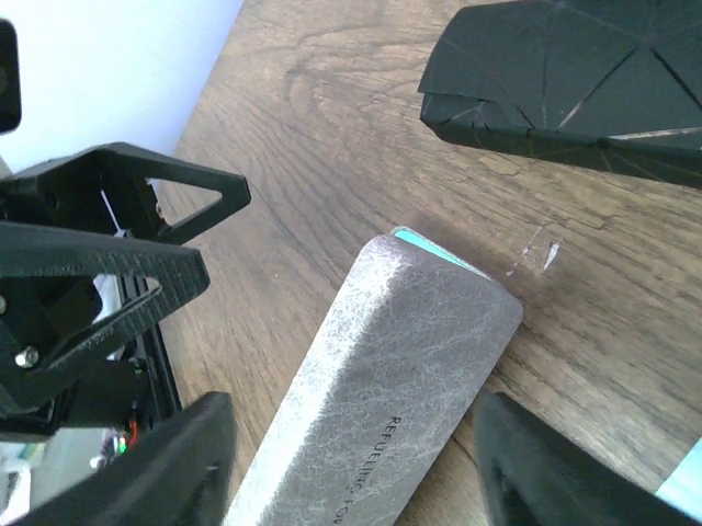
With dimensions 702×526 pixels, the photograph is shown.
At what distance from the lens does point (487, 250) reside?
0.617ft

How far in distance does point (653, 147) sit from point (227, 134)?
39.6 cm

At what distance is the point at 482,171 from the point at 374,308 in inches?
4.60

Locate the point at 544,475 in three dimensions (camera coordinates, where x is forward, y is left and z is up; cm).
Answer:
(7.1, -3.3, -3.6)

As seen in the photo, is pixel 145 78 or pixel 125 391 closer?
pixel 125 391

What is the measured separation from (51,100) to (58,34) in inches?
3.02

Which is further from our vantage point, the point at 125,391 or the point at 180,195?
the point at 180,195

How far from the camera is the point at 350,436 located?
0.13 m

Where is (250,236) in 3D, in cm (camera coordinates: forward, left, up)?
(34.9, 8.0, 2.2)

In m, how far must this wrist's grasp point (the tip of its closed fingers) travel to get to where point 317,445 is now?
0.04

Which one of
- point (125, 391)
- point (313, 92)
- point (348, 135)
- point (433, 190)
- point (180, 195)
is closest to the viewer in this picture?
point (433, 190)

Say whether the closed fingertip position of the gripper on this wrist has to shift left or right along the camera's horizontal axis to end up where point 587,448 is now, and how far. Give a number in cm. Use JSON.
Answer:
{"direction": "right", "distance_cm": 3.7}

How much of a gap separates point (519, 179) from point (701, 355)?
93 millimetres

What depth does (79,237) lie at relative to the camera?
0.14 m

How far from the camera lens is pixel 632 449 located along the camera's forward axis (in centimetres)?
13.2

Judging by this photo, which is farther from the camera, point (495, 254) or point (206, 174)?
point (206, 174)

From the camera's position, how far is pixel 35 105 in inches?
20.29

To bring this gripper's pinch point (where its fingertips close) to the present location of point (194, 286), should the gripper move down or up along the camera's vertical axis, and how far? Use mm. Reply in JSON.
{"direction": "up", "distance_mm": 26}

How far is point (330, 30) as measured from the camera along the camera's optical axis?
0.34 metres

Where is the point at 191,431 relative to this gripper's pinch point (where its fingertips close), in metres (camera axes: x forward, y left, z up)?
(-0.014, 0.031, 0.002)

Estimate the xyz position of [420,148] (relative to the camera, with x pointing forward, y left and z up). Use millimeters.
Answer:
(234, -39, 63)

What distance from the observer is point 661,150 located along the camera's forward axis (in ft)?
0.40

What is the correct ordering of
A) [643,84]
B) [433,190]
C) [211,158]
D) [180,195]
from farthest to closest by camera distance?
1. [180,195]
2. [211,158]
3. [433,190]
4. [643,84]

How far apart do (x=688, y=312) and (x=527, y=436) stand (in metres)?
0.09

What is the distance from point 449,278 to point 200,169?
0.506 feet

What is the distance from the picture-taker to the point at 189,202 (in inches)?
18.48

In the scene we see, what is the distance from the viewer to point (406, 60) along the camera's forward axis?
262mm
